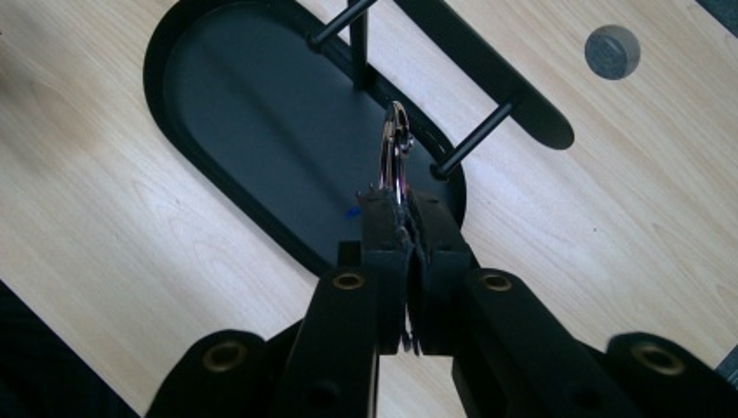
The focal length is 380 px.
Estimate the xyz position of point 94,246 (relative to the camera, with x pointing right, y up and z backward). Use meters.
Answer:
(-0.239, -0.033, -0.328)

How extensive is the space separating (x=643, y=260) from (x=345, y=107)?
0.29m

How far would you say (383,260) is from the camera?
81 millimetres

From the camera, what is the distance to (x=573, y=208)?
0.33 m

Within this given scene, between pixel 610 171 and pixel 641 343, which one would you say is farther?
pixel 610 171

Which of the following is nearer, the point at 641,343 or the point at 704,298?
the point at 641,343

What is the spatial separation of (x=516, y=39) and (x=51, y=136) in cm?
42.2

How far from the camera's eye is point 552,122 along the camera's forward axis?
0.435 ft

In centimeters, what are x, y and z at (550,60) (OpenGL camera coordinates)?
(16.3, 13.3, -33.6)

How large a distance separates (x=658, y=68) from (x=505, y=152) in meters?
0.16

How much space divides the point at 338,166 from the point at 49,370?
318mm

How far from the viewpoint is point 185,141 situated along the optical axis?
32.7cm

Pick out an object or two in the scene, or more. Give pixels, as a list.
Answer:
- silver metal key ring (395,152)

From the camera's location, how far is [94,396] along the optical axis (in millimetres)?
338

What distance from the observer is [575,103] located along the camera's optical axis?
33.5cm

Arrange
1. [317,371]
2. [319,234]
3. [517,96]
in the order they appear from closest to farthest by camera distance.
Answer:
[317,371] < [517,96] < [319,234]

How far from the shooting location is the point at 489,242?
0.33 m

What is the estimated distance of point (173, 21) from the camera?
0.31m
